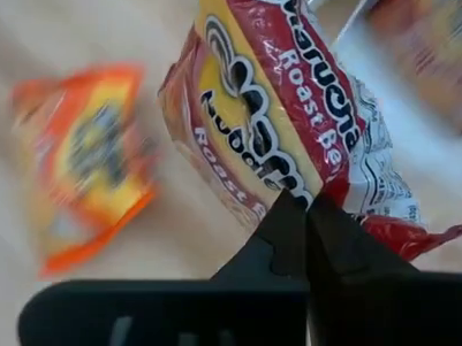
(1) Would you mind estimating how wide the orange Maruchan packet near (84, 145) is? [centimeters]
Solution: about 9.0 cm
(2) How far off is the red Maruchan packet near (275, 127) from whoever took this picture? [centimeters]
Solution: about 9.8 cm
(3) Determine the distance from the orange Maruchan packet near (84, 145) to the red Maruchan packet near (275, 127). [centimeters]
Solution: about 21.2 cm
(4) Along the viewing direction, how far away is the orange Maruchan packet near (84, 145)? [centimeters]
Solution: about 26.6 cm
